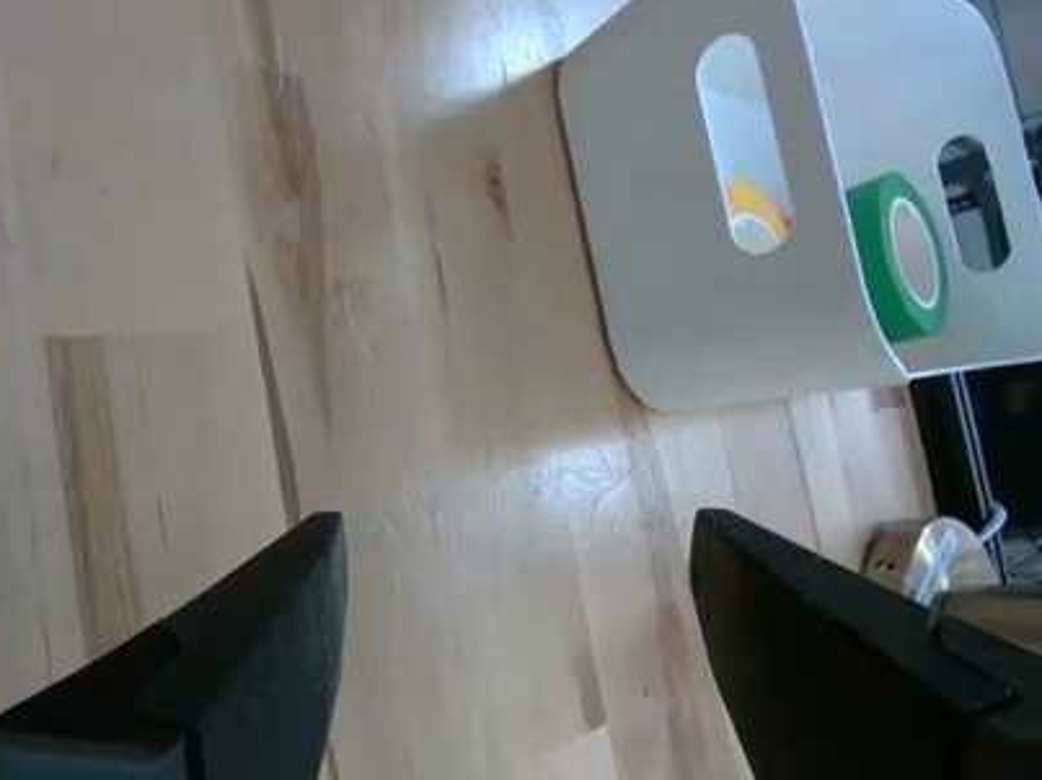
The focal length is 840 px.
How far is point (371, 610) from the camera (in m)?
0.189
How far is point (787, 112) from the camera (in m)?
0.207
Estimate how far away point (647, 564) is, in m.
0.258
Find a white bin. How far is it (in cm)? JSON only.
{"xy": [784, 81], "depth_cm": 20.7}
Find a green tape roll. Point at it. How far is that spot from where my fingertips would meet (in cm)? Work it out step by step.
Where the fingertips would meet: pixel (541, 562), depth ≈ 10.9 cm
Green tape roll: pixel (898, 241), depth ≈ 30.7 cm
Ahead = object depth − fingertip depth = 30.7 − 10.9 = 19.8 cm
Right of the fingertips ≈ 15.1 cm
Down from the fingertips ≈ -8.4 cm
Total distance = √(ahead² + right² + down²) = √(19.8² + 15.1² + (-8.4)²) = 26.3 cm
